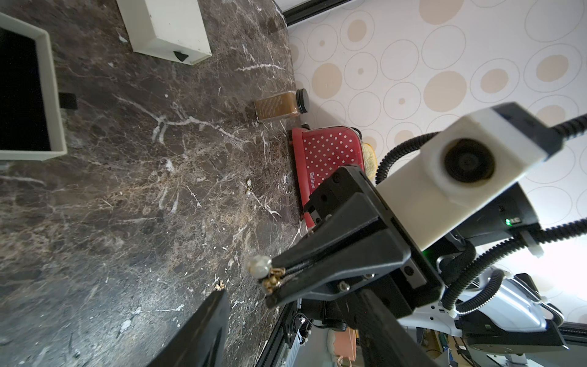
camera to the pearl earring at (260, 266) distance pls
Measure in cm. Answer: 9.3 cm
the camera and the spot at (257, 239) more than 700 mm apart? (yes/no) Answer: no
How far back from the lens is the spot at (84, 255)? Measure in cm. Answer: 16.2 cm
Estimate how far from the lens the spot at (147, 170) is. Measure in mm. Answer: 213 mm
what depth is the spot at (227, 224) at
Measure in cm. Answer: 31.8 cm
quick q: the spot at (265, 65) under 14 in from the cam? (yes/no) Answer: no
